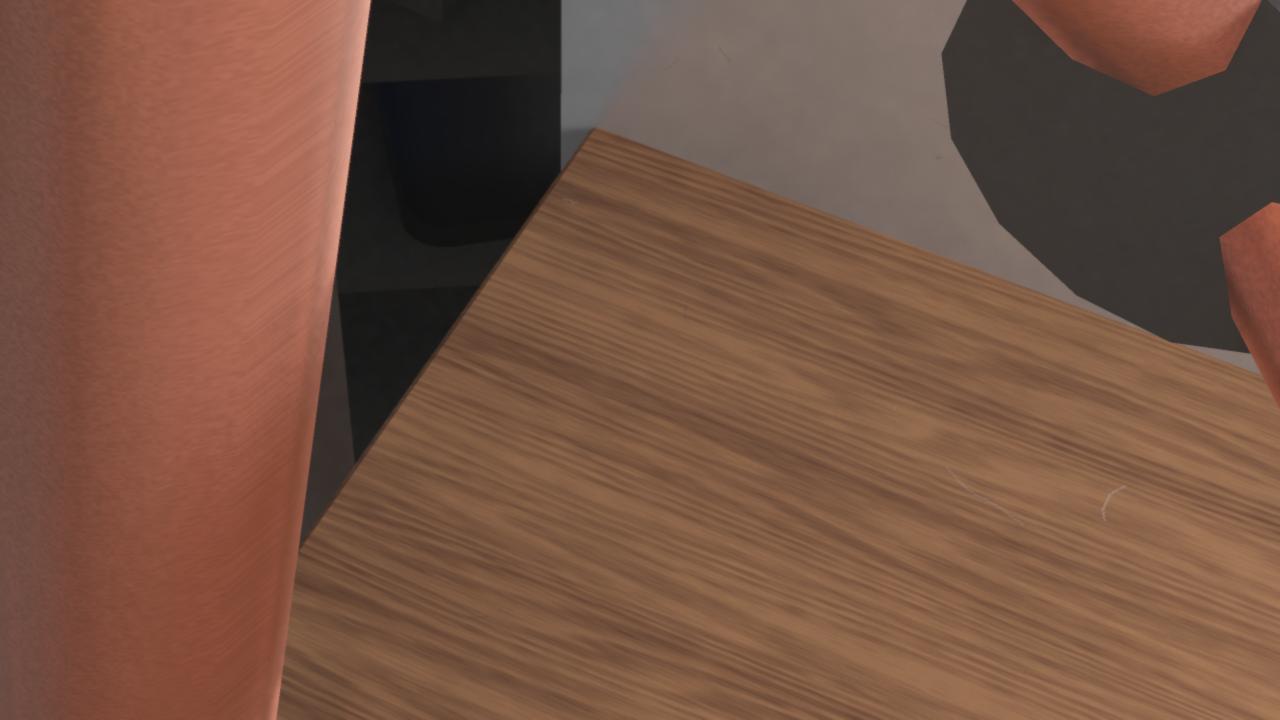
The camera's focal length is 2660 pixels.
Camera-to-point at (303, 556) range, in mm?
704 mm
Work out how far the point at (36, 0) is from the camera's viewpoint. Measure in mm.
270 mm
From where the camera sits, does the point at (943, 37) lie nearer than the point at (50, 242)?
no
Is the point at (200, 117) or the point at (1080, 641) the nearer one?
the point at (200, 117)
